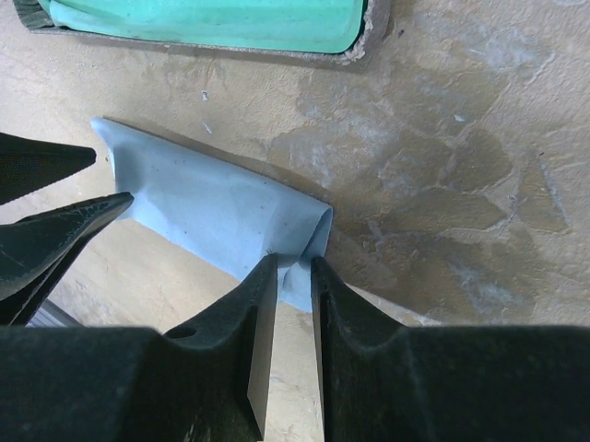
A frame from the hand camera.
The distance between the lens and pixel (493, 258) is 110 millimeters.
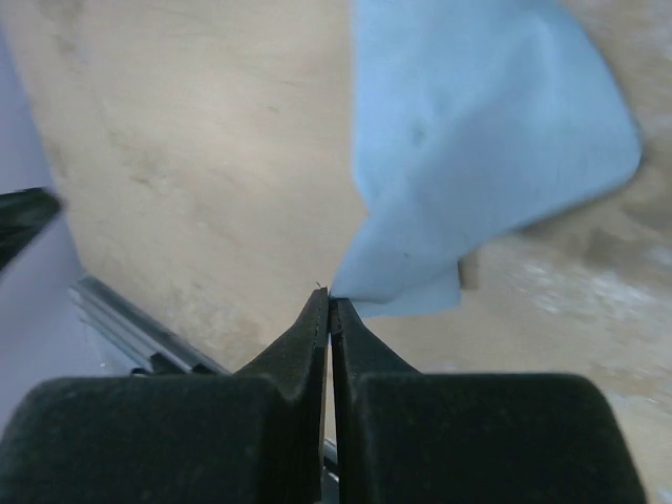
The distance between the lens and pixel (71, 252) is 534 millimeters.
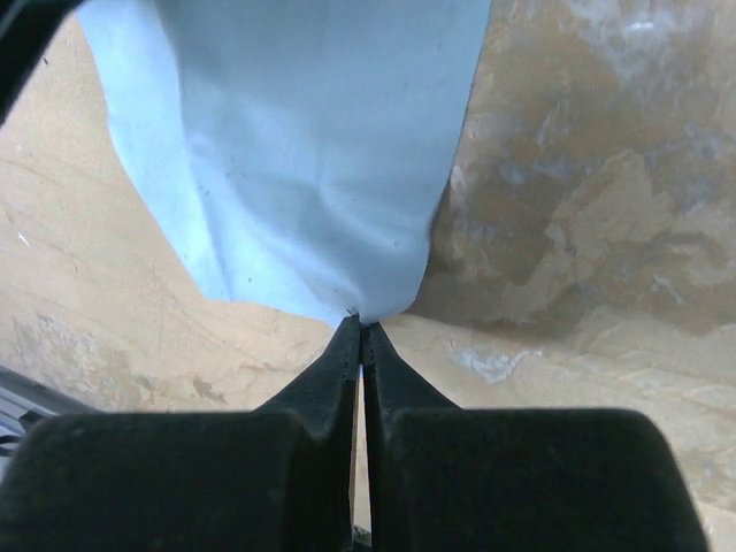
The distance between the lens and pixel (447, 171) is 126 millimeters.
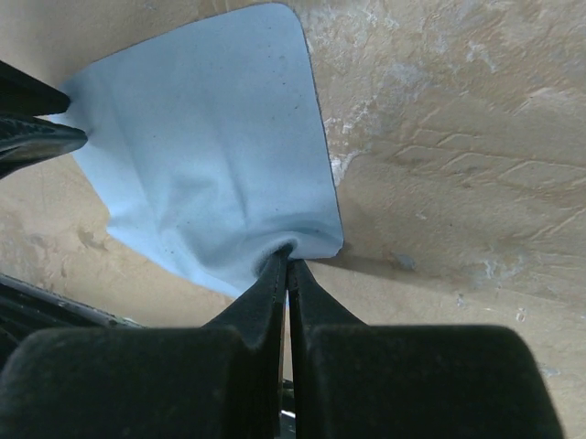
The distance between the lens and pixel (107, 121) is 157 millimeters.
